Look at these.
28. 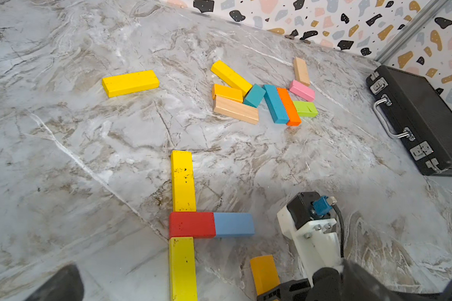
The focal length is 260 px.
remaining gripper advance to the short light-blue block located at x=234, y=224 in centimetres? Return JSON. {"estimate_cm": 20.4}
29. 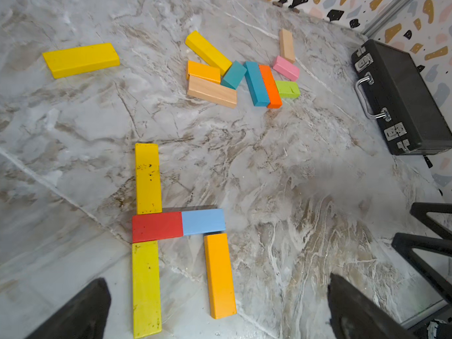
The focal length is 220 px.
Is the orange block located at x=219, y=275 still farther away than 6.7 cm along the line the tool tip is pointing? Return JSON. {"estimate": true}
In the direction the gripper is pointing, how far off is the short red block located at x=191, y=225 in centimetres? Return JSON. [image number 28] {"estimate_cm": 18.8}
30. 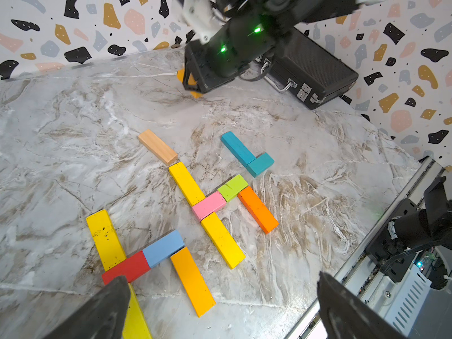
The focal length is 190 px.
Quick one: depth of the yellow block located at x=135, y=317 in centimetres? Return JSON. {"estimate_cm": 25.5}
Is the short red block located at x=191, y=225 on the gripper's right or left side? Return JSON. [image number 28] {"estimate": "left"}
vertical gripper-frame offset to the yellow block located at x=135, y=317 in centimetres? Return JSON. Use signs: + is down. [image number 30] {"down_cm": 18.5}
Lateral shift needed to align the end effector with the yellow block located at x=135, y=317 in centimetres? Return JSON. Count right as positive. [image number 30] {"right_cm": -11.7}
